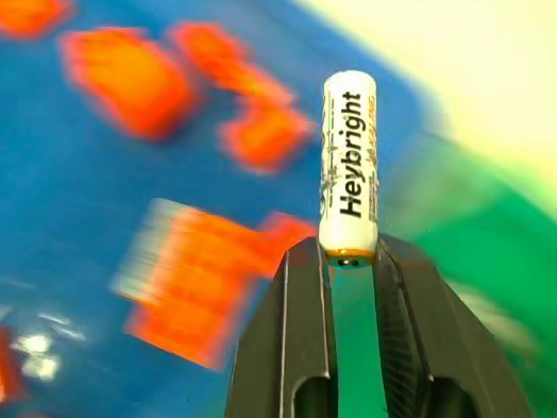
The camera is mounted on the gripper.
Depth check: which is nearer the camera, the upright battery located at [348, 161] or point [174, 30]?
Answer:
upright battery located at [348, 161]
dist point [370, 145] to the upright battery located at [348, 161]? Report lengths in centimeters. Leave out the unit.
Answer:
1.0
distance from point [319, 298] to point [342, 73]? Report lengths in centimeters. Leave out the unit.
Answer:
7.1
Distance of point [319, 298] from the lens? Report lengths in centimeters. Leave out the unit.
Answer:
7.0
How far does point [370, 145] lie from the point of view of this shot? Report lengths in centimeters. Leave out the unit.
Answer:
10.8
Depth reading at point [289, 117]? Report lengths in centimeters. Leave out the unit.
Answer:
20.4
